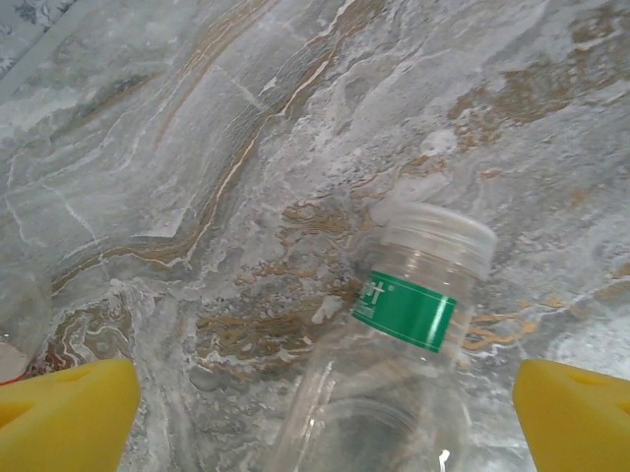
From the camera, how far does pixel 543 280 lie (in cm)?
16.9

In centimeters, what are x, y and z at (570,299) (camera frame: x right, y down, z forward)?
(10.9, 2.7, 16.7)

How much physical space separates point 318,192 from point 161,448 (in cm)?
14.0

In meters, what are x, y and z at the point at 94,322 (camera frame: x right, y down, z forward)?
(-0.111, 0.042, 0.188)

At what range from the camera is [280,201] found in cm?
18.6

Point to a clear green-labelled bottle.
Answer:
[394, 364]

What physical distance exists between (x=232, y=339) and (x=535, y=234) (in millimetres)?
146

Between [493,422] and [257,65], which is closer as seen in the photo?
[493,422]

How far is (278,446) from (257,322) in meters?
0.06

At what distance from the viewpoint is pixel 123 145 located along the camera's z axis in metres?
0.20

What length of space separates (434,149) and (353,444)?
13.8 centimetres

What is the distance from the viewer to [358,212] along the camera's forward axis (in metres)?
0.18

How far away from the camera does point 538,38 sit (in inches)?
7.17

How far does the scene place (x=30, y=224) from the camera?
198 mm

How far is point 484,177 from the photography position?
0.580ft

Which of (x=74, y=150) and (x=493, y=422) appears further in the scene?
(x=74, y=150)

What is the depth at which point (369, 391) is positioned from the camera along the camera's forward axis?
171 mm

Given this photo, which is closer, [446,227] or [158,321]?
[446,227]
